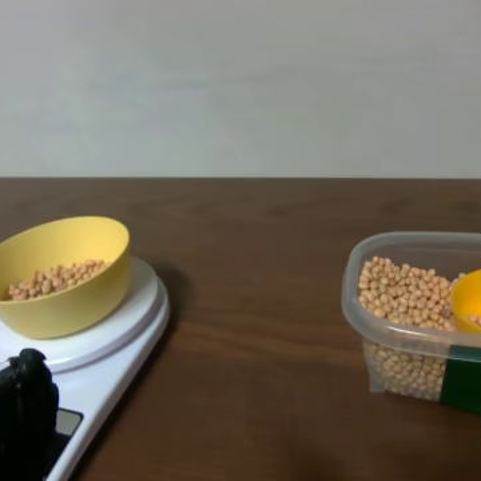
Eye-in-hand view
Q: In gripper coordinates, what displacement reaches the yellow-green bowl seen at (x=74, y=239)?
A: Left by 168 millimeters, down by 89 millimeters and forward by 274 millimeters
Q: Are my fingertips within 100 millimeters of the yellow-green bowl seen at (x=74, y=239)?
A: No
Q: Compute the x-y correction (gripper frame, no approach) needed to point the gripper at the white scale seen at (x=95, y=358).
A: Left by 120 millimeters and down by 135 millimeters
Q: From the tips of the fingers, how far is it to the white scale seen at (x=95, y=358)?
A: About 250 millimeters
